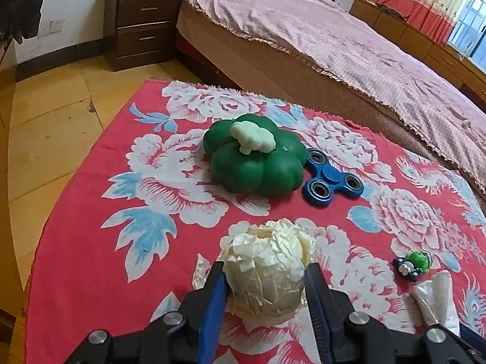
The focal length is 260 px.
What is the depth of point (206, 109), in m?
0.28
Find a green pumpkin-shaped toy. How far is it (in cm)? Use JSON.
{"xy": [254, 160], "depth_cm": 20.4}
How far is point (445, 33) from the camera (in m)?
2.11
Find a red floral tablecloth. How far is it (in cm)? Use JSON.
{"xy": [103, 261], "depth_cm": 14.4}
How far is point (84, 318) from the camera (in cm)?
11.7
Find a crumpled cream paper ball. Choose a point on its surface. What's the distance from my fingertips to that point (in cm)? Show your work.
Where the fingertips would meet: at (269, 270), depth: about 13.1 cm
Crumpled cream paper ball: at (267, 268), depth: about 11.1 cm
Forward = object depth - fingertip depth = 11.1 - 13.1 = -2.0 cm
Right of the fingertips: about -0.1 cm
Down from the fingertips: about -0.6 cm
Total distance = sqrt(forward^2 + right^2 + down^2) = sqrt((-2.0)^2 + (-0.1)^2 + (-0.6)^2) = 2.1 cm
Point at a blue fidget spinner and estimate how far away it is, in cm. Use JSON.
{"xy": [330, 179], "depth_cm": 24.6}
